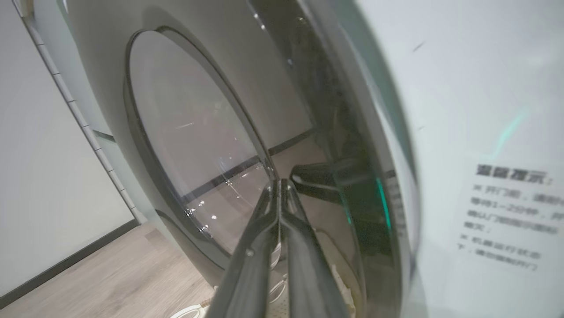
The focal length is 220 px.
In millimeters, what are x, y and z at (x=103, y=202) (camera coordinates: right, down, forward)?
(-920, 219, 1087)

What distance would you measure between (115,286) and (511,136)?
103.3cm

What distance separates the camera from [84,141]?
976 mm

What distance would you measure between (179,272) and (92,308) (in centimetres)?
28.5

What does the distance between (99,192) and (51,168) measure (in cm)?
22.1

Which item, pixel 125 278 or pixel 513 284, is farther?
pixel 125 278

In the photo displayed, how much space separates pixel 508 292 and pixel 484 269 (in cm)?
1.5

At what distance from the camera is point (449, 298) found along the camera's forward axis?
103 millimetres

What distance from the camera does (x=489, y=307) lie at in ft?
0.31

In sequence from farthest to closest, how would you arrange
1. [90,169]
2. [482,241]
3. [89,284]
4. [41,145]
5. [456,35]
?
[90,169]
[41,145]
[89,284]
[482,241]
[456,35]

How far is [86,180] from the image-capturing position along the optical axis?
1.01 m

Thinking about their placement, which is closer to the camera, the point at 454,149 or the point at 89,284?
the point at 454,149

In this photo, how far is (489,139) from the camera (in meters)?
0.07

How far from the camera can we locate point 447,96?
0.07m

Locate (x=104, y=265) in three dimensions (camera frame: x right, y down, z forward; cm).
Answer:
(-70.8, 42.3, 83.2)

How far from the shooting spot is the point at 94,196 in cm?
104.7

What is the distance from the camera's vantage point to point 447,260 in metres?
0.10
